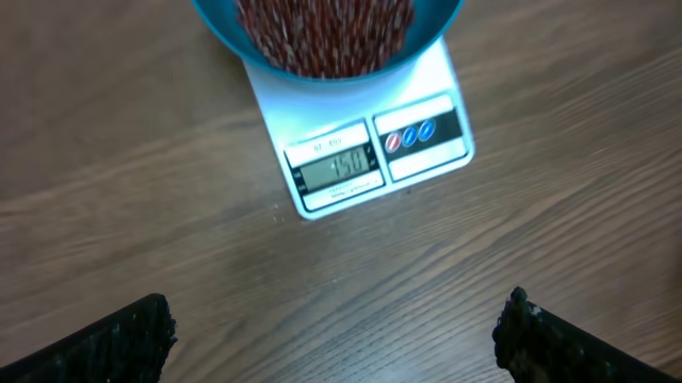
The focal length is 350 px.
Q: Distance of the surface at (225, 238) from the lens?
A: 29.0cm
Q: What is the depth value of the surface at (33, 348)?
A: 28.2cm
Q: Depth to the surface at (318, 152), please.
A: 27.2cm
Q: How much distance separates the camera from the surface at (102, 367)?
A: 7.0cm
Q: Depth to the surface at (52, 290), please.
A: 28.2cm
Q: depth of the surface at (171, 217)
A: 28.6cm
Q: Determine whether the surface at (117, 218) is positioned at a distance of less than 10cm from the camera. (Y/N)
A: N
